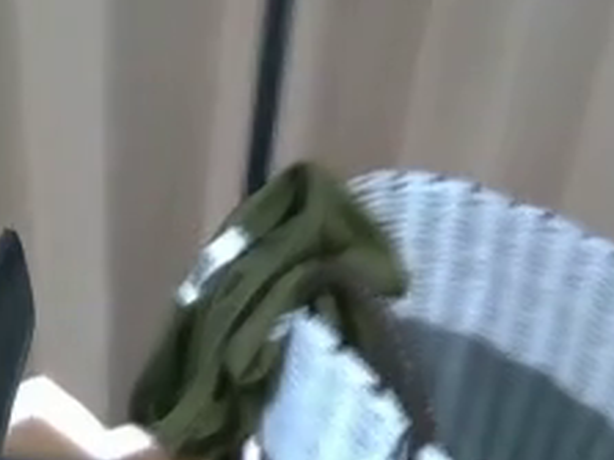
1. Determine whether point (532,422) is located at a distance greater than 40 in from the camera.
Nope.
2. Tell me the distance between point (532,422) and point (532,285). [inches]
5.3 in.
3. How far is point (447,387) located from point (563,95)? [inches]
11.5 in.
